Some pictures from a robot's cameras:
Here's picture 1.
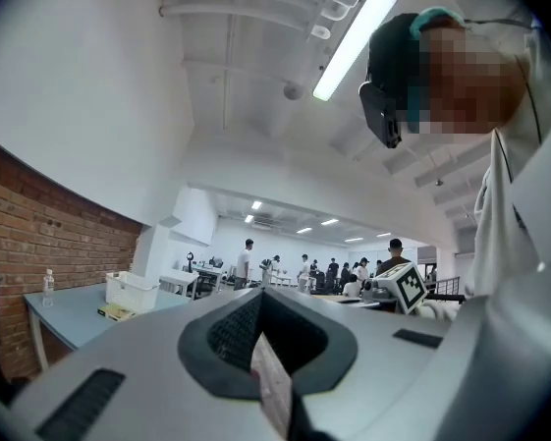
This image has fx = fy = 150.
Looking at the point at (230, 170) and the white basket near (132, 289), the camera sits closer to the white basket near (132, 289).
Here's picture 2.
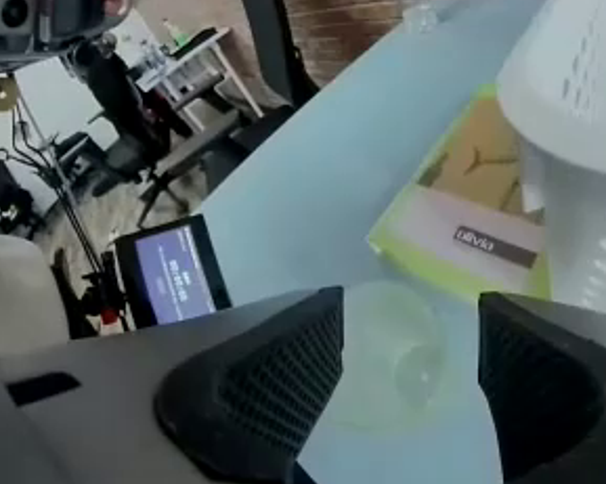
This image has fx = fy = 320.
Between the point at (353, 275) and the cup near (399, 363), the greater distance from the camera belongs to the point at (353, 275).
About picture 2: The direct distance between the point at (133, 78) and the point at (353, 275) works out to 8 ft.
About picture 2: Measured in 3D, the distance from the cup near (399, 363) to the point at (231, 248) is 1 ft.
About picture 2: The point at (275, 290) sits 1 ft from the camera.
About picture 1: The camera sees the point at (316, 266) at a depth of 17 ft.
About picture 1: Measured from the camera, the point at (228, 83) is 4 ft away.
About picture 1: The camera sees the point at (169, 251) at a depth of 8 ft.
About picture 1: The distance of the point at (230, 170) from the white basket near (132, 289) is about 6 ft.
